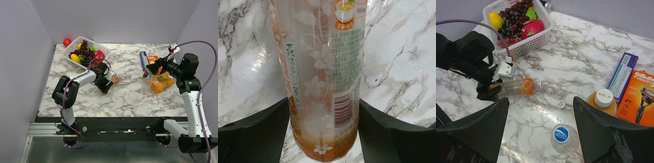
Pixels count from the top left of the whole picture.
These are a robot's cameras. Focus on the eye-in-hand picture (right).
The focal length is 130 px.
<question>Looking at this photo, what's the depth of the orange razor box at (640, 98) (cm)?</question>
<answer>41.0 centimetres.</answer>
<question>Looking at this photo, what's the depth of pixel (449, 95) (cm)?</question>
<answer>59.6 centimetres.</answer>
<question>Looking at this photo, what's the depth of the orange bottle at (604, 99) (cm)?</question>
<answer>23.9 centimetres.</answer>
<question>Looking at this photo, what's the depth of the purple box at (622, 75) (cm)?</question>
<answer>43.6 centimetres.</answer>
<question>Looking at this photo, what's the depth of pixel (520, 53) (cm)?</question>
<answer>59.2 centimetres.</answer>
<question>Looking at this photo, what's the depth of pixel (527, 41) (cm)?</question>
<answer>50.1 centimetres.</answer>
